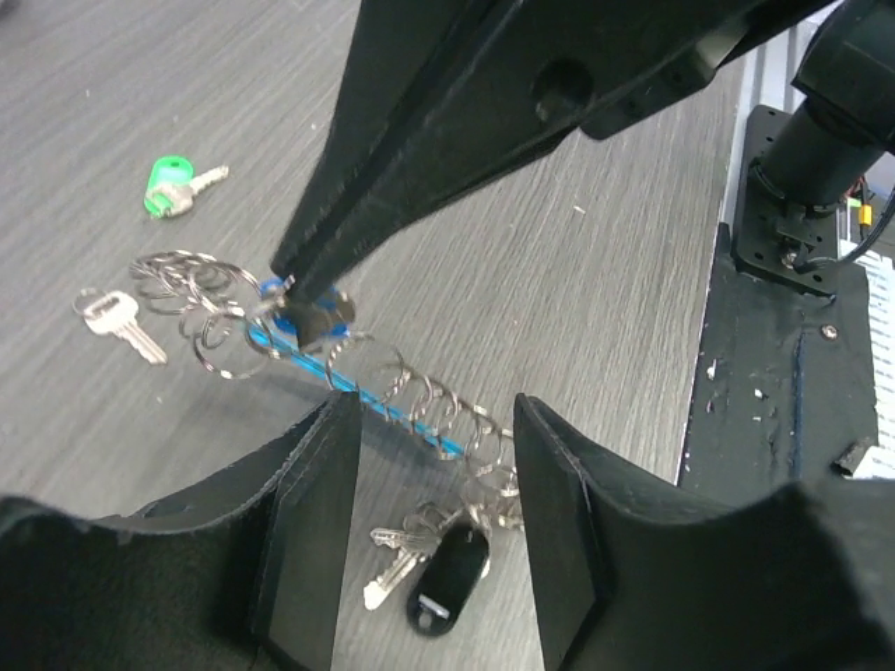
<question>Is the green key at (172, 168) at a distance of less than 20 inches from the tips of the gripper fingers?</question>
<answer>yes</answer>
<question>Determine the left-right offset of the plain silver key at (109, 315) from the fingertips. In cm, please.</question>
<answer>left: 17.0</answer>
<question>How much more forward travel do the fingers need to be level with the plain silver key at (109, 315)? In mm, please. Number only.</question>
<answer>108</answer>
